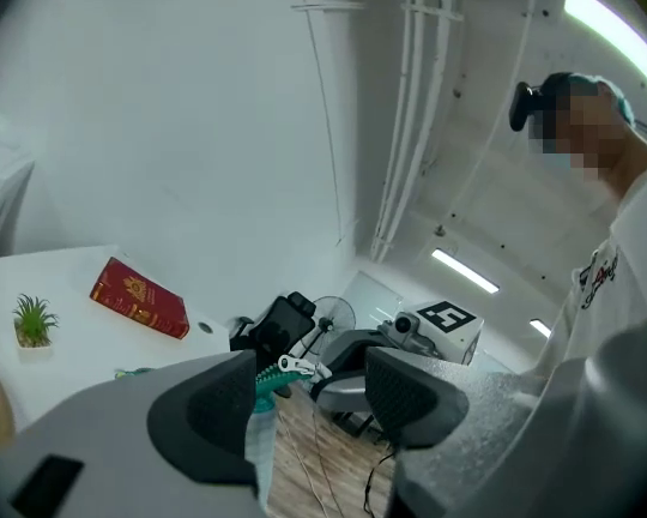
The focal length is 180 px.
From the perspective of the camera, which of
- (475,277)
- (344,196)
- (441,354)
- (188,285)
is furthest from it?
(475,277)

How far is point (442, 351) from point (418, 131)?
1.93 meters

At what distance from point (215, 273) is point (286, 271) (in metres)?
0.89

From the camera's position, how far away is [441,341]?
15.5cm

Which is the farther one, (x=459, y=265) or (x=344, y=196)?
(x=459, y=265)

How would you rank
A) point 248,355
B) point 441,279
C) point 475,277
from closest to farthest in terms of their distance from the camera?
point 248,355, point 475,277, point 441,279

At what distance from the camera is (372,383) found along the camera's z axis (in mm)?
84

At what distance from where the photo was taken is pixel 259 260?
141.9 centimetres

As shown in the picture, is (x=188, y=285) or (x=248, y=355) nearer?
(x=248, y=355)

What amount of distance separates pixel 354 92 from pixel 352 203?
1.41 m

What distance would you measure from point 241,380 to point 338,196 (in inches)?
82.33

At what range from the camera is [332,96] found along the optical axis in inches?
42.12

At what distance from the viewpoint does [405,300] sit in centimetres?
361.2

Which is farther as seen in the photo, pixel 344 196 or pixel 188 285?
pixel 344 196

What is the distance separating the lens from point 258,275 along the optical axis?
1500 mm

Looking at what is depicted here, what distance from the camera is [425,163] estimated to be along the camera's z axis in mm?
2063

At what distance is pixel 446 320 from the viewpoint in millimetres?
176

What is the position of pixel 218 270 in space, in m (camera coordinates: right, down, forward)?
(-0.697, 0.077, 1.092)

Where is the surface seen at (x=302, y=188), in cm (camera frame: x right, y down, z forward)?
(-16.7, -57.1, 140.2)

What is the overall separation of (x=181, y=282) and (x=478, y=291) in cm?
514.4

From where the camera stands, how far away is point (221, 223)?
36.85 inches

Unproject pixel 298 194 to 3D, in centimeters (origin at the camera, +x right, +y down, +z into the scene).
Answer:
(-19.6, -52.1, 140.5)

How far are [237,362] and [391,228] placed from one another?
2.97m
